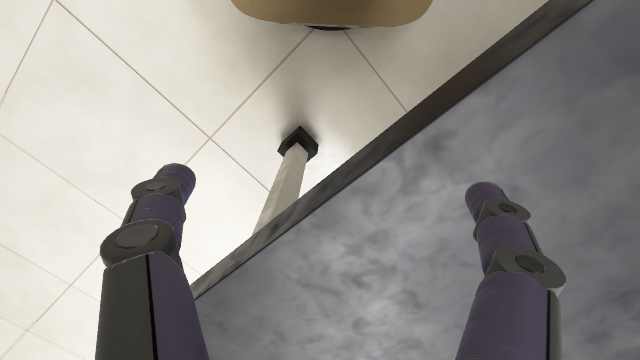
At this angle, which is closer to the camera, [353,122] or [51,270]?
[353,122]

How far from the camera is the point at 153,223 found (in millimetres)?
89

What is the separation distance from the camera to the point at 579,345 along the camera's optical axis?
0.312 m

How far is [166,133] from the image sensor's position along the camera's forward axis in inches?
40.77

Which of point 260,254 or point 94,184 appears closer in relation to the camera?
point 260,254

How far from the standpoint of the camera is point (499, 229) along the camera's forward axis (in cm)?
9.8

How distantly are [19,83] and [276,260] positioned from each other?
4.272 ft

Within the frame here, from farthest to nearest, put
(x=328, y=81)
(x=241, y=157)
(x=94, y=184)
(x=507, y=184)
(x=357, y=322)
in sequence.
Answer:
(x=94, y=184) → (x=241, y=157) → (x=328, y=81) → (x=357, y=322) → (x=507, y=184)

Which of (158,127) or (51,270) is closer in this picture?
(158,127)

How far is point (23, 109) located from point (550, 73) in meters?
1.508

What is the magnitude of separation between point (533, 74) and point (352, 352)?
13.17 inches

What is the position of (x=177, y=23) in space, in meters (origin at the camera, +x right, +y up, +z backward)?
(-0.446, 0.490, -0.867)

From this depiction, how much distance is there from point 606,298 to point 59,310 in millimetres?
2234

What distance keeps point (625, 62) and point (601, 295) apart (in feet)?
0.750

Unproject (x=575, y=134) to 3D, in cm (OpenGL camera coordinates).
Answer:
(18.8, 3.3, -20.4)

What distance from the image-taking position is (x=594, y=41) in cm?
17.6

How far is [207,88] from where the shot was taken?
954 mm

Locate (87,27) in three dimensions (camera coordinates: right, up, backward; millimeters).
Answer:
(-742, 486, -883)

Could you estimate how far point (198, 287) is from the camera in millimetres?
328

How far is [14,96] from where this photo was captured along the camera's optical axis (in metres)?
0.996

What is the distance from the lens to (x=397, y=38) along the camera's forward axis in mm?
859

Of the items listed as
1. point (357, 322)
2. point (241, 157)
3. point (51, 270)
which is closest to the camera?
point (357, 322)

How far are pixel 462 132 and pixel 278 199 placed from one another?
45.0cm
